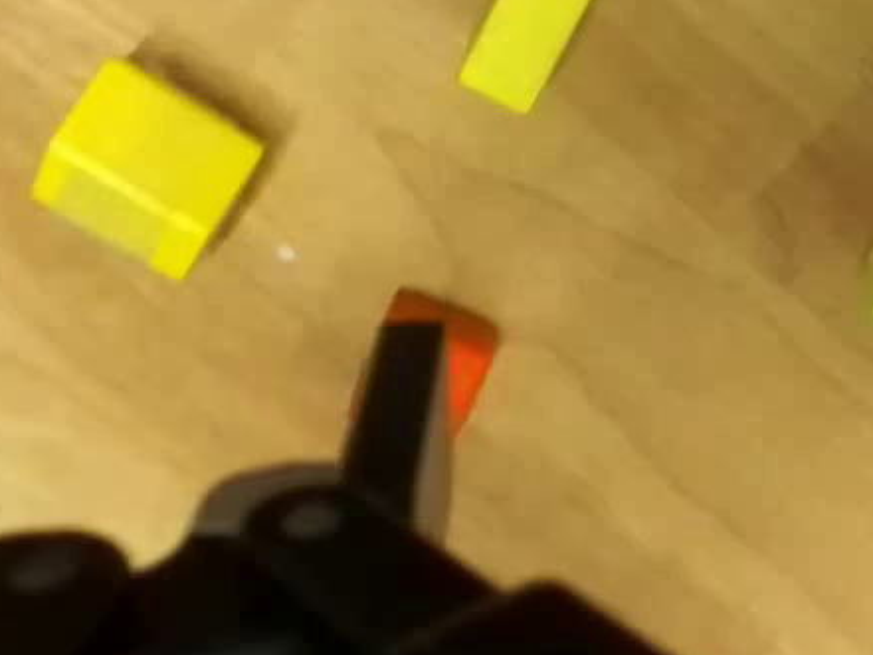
the small yellow block @ 153,161 grip opening: 0.041 m
